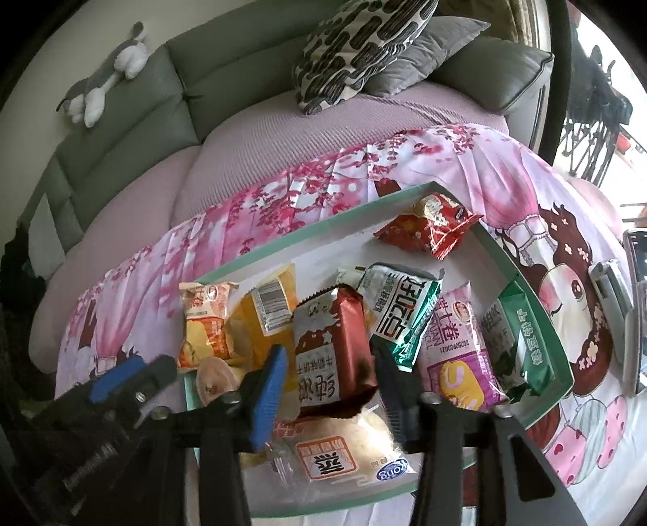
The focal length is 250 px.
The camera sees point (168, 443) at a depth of 51 millimeters.
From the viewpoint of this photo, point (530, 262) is 178 millimeters away.
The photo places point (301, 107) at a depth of 428 millimeters.
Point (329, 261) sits 239 millimeters from the camera.
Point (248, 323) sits 172 millimeters from the camera.
